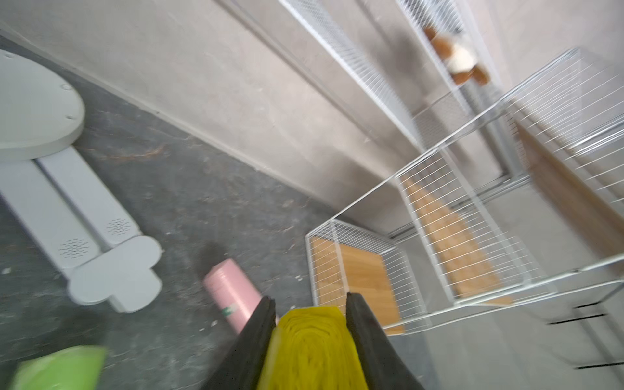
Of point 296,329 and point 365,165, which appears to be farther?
point 365,165

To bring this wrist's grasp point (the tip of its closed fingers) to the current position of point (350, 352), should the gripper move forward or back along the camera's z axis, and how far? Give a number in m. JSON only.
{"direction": "back", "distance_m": 0.023}

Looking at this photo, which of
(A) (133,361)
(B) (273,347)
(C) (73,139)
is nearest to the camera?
(B) (273,347)

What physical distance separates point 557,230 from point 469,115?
498mm

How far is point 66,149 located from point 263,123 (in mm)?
284

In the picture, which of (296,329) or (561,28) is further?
(561,28)

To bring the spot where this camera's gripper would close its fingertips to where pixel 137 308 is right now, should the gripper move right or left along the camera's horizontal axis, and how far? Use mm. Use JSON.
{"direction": "left", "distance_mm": 181}

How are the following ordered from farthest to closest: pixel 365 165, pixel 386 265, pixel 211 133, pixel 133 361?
pixel 386 265, pixel 365 165, pixel 211 133, pixel 133 361

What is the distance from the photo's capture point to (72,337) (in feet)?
0.672

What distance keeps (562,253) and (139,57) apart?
38.17 inches

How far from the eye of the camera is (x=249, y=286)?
0.302 m

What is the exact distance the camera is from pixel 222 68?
371 millimetres

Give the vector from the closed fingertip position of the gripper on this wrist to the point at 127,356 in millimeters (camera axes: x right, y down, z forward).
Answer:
(-187, 112, 127)

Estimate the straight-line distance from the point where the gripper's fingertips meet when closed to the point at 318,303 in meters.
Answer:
0.355

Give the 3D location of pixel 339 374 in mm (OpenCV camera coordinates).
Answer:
(9, 54, 67)

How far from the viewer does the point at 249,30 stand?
1.100ft

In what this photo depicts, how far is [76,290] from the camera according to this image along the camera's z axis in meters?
0.203

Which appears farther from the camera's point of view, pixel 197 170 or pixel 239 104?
pixel 239 104

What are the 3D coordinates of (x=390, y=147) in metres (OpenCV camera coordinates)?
(0.193, -0.091, 0.533)

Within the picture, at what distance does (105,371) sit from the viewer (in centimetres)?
20.8

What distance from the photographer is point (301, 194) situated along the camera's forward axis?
56.1 cm

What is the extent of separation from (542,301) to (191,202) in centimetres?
81.0

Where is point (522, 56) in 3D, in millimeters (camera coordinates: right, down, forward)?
(392, -227, 405)

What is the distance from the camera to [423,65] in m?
0.396

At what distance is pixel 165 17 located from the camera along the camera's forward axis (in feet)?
1.039

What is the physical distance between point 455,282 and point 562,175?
184mm

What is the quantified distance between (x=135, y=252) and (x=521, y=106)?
49.5cm
